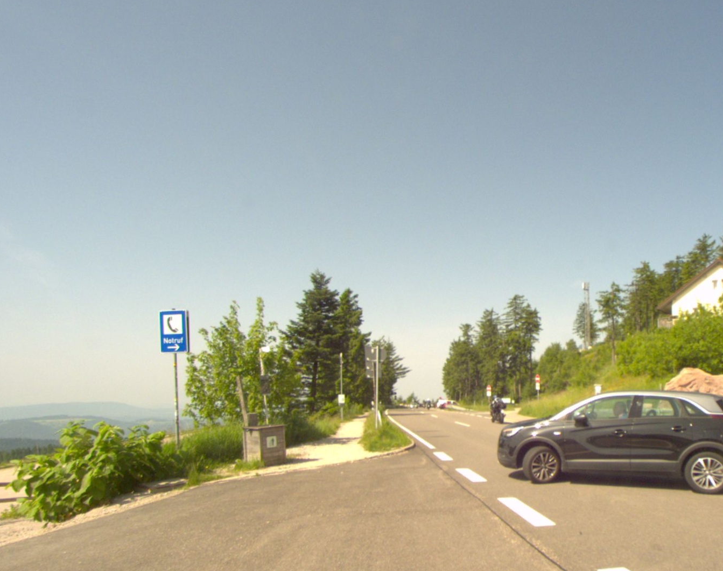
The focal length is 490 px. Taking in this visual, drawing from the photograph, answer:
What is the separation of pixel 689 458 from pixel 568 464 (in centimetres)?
190

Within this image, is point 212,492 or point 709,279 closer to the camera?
point 212,492

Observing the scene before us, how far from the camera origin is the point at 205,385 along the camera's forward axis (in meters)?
16.6

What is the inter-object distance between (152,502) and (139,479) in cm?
117

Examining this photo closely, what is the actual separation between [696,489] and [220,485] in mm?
8815

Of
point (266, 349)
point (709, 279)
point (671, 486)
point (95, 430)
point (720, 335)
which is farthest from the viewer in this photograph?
point (709, 279)

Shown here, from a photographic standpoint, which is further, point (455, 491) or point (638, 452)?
point (455, 491)

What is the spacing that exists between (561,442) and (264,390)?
10230 millimetres

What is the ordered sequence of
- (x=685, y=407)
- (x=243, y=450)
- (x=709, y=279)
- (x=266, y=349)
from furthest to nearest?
(x=709, y=279) > (x=266, y=349) > (x=243, y=450) > (x=685, y=407)

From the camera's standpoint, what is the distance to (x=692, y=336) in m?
27.4

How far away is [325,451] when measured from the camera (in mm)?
14982

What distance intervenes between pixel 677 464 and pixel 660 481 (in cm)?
38

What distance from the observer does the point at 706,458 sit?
19.4 ft

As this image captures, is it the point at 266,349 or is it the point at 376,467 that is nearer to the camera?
the point at 376,467

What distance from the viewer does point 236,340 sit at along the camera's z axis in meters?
16.9

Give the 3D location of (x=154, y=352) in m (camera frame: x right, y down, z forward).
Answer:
(-4.04, 1.45, 11.18)

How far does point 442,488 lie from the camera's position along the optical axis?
25.9ft

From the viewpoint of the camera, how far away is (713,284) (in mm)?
45384

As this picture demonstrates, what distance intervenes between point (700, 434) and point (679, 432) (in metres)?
0.33

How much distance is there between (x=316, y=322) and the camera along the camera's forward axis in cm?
3904

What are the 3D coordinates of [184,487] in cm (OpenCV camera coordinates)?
(-327, 386, 979)

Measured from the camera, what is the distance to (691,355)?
2814 centimetres

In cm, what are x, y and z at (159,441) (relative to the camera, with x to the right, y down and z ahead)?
(-379, 305, 1024)
